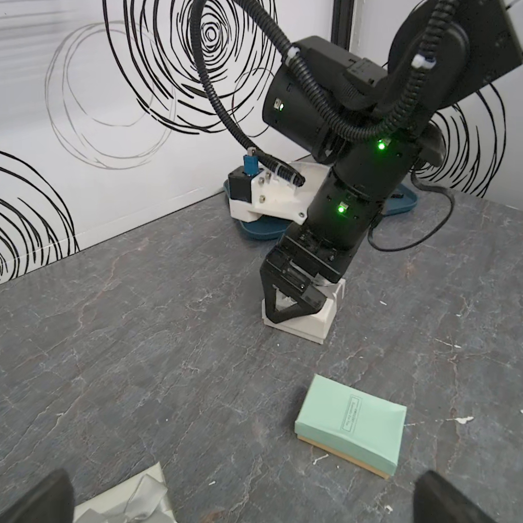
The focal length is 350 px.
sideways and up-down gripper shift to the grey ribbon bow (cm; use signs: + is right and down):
-7.0, +14.7
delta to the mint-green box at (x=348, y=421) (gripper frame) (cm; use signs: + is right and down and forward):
+8.4, +13.9, +14.7
